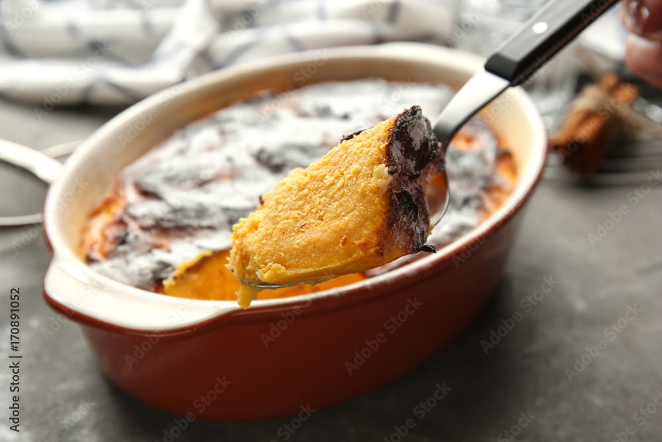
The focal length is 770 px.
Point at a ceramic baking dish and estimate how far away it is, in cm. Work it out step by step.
Location: (294, 326)
Edges: (55, 310), (532, 187)
Span in the image = sqrt((532 - 55)^2 + (310 - 187)^2) = 493 px
Actual span ≈ 18.5 cm
Depth = focal length * actual span / span in the image = 770 * 18.5 / 493 = 28.9 cm
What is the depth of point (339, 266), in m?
0.235
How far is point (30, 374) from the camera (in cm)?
32.3
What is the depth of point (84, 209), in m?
0.342
